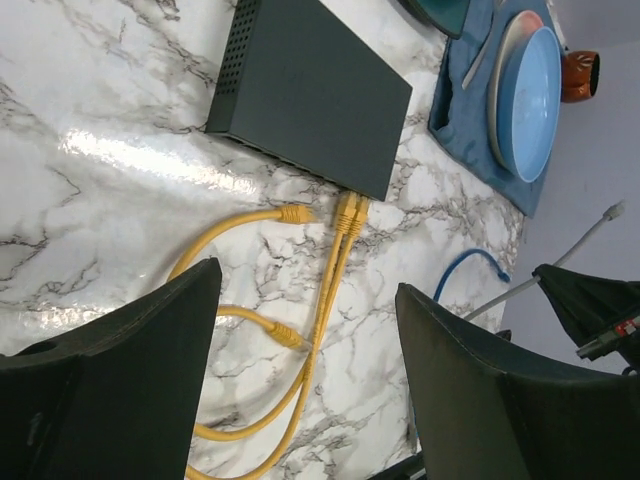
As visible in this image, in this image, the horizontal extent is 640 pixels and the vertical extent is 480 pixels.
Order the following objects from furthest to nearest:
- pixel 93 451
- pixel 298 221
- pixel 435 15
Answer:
1. pixel 435 15
2. pixel 298 221
3. pixel 93 451

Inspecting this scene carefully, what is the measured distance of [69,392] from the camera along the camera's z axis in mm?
60

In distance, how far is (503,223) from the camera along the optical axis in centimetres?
61.8

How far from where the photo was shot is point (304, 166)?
0.25 meters

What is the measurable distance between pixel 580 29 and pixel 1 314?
84.7 cm

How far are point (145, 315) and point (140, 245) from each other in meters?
0.13

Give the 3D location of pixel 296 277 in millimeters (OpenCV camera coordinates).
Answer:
(-20, 25, 302)

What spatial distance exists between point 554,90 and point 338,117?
1.554ft

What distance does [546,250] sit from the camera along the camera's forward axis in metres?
0.70

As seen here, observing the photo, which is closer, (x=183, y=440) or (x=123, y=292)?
(x=183, y=440)

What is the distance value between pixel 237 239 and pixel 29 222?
112 millimetres

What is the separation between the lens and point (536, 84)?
55.4cm

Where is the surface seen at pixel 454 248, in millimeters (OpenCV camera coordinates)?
(169, 5, 501)

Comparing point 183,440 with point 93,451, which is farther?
point 183,440

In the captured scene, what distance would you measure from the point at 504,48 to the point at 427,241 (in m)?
0.25

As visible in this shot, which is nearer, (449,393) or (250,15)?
(449,393)

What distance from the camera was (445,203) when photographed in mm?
460

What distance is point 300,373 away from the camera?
309 mm

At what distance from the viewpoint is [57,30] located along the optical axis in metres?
0.17

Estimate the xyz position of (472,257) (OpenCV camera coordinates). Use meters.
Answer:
(0.211, 0.018, 0.550)

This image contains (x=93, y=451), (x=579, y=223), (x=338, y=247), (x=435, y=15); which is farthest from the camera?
(x=579, y=223)

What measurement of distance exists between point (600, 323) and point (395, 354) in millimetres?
199

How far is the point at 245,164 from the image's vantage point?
0.25 meters
